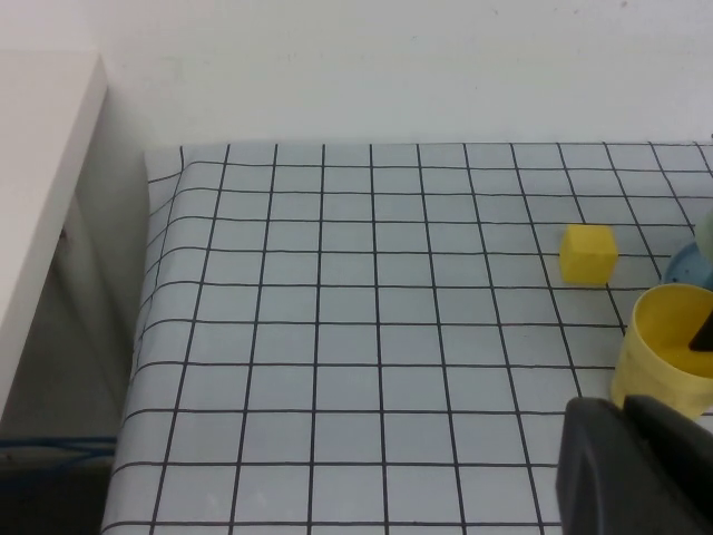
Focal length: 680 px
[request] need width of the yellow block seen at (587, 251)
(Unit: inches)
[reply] That'd be about 1.9 inches.
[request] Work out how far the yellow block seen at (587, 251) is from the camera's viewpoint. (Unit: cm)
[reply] I'd say 57.4 centimeters.
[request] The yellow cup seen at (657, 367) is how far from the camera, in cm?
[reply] I'd estimate 45.9 centimeters.
